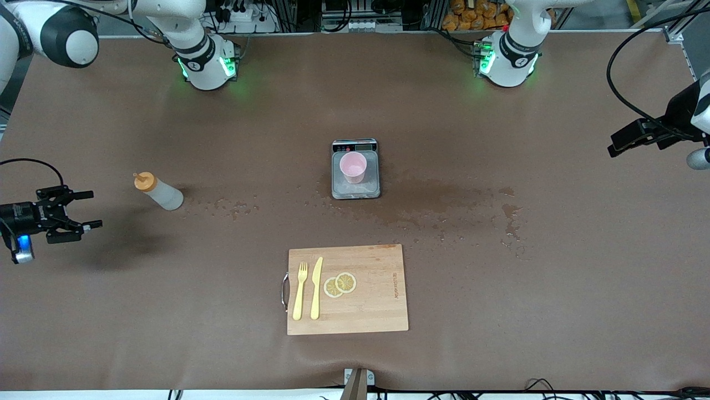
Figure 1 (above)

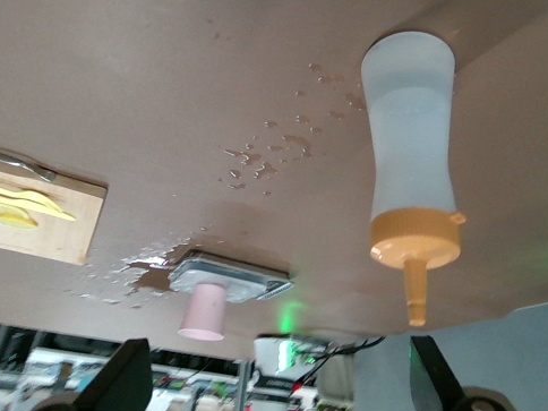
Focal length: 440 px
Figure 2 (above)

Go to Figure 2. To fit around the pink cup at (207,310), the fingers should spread 64 mm.
